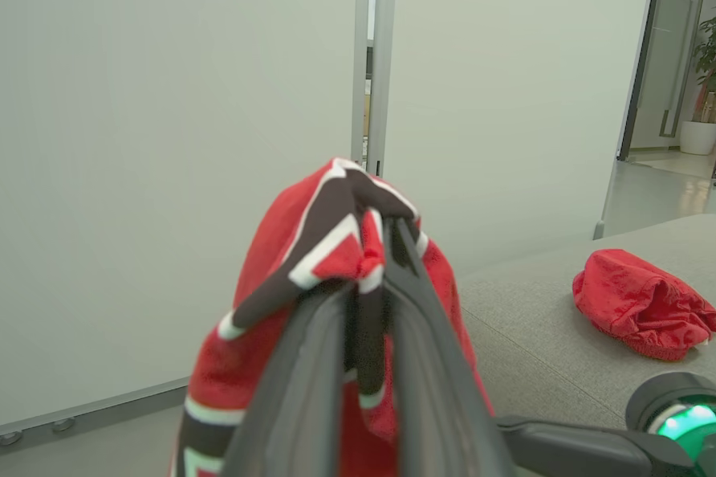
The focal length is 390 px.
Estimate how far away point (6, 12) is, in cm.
51.5
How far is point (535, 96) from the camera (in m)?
1.062
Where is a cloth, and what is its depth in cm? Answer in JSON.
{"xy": [638, 303], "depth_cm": 45.8}
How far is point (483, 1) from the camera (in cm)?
89.7
